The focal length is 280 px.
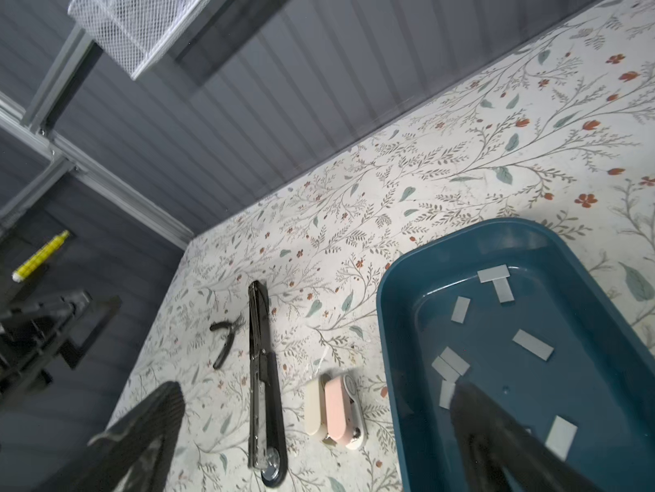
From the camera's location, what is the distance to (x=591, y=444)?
206 mm

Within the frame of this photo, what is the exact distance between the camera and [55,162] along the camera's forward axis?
26.33 inches

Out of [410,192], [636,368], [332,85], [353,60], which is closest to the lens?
[636,368]

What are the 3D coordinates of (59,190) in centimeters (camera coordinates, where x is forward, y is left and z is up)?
(68.2, 69.3, 13.3)

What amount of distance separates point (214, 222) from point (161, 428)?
2.932 feet

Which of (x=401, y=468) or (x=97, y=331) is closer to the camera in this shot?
(x=401, y=468)

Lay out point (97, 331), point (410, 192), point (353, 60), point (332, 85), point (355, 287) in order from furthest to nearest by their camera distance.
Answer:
point (332, 85) > point (353, 60) > point (410, 192) > point (355, 287) > point (97, 331)

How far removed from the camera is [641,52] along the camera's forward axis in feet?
1.13

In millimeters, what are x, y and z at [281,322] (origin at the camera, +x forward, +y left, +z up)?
(457, 77, -117)

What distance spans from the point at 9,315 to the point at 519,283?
0.44m

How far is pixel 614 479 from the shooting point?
0.635 feet

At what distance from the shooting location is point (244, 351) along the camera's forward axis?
47.1cm

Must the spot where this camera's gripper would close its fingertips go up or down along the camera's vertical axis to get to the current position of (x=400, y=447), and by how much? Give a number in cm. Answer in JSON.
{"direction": "down", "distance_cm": 9.4}

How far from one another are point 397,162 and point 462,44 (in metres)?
0.24

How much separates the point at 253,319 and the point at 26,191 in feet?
2.07

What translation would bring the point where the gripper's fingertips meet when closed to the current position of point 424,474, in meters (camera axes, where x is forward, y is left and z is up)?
(0.123, -0.079, -0.116)

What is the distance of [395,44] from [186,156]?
55.6cm

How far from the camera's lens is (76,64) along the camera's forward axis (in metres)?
0.54

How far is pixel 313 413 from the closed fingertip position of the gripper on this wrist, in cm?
23.7

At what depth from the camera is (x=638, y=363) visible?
6.96 inches

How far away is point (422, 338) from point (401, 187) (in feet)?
0.79

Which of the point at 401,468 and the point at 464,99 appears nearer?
the point at 401,468

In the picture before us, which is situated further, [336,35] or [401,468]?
[336,35]

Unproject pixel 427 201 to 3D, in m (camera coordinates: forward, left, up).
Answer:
(0.415, -0.148, 0.062)

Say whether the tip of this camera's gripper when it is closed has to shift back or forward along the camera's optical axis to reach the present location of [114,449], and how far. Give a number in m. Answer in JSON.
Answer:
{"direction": "back", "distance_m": 0.033}

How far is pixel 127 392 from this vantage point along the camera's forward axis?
24.37 inches

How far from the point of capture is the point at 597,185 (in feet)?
0.97
